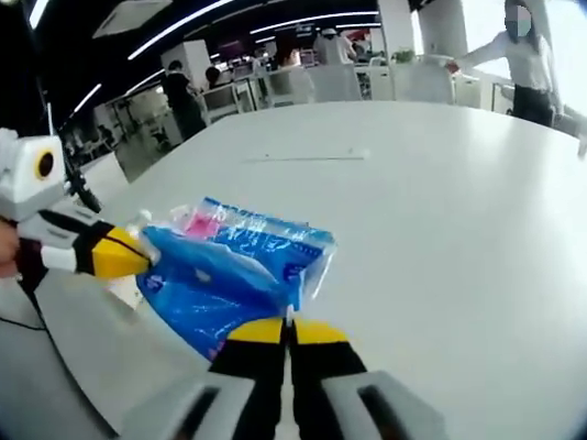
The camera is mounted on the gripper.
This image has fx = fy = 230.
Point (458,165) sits 37.4 cm from the camera.
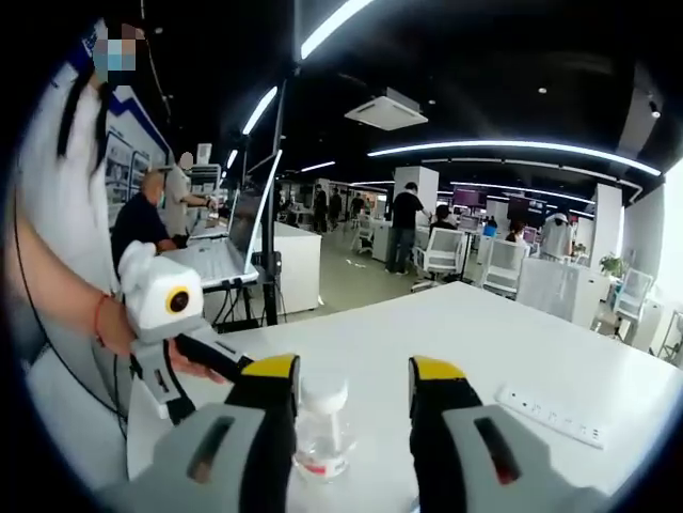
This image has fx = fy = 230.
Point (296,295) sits 204.0 cm from the camera.
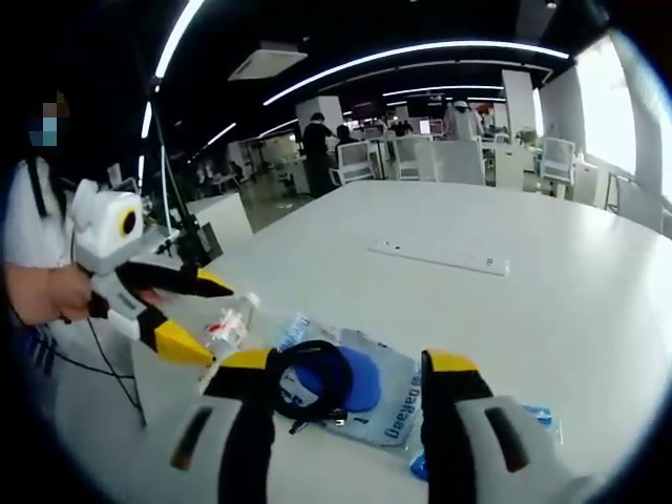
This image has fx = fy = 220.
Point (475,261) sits 37.3 cm from the camera.
